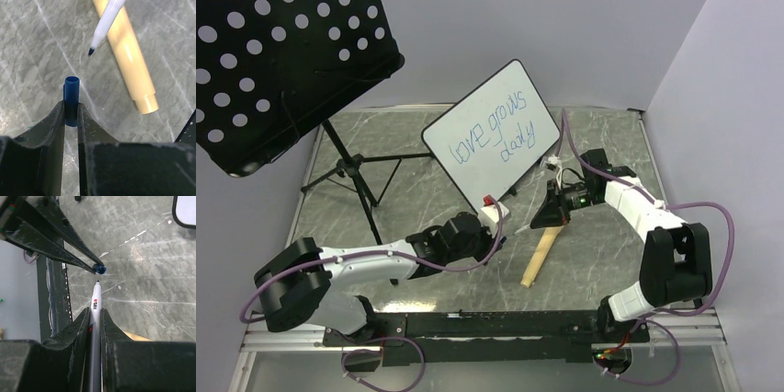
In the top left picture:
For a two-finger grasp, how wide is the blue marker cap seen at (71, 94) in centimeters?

1 centimeter

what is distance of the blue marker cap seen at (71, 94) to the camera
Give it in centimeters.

14 centimeters

